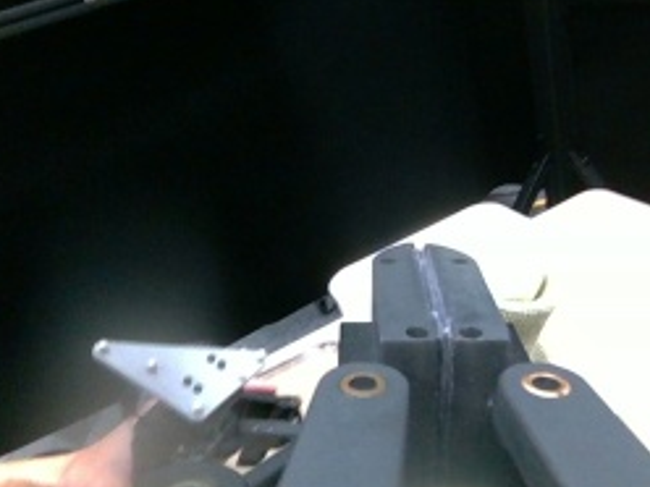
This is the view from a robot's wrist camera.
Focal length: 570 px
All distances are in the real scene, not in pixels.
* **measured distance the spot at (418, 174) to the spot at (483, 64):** 0.34 meters.
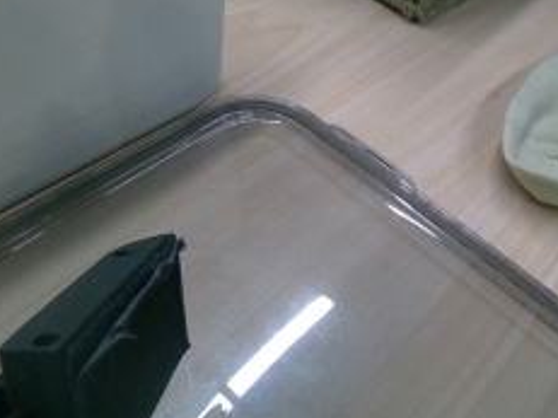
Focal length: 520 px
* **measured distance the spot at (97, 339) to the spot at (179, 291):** 0.03 meters.
